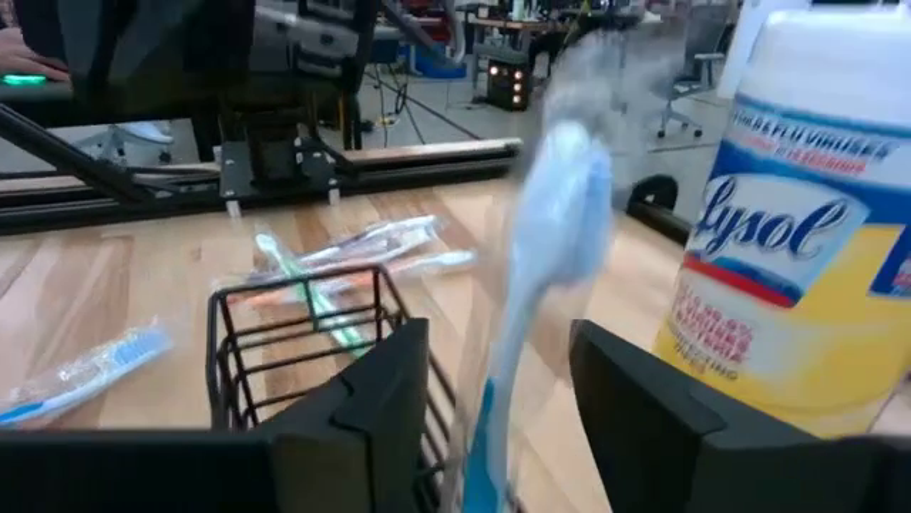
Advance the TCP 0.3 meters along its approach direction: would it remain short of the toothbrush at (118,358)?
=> No.
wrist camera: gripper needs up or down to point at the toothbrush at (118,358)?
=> Down.
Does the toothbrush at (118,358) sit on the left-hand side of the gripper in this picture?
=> Yes.
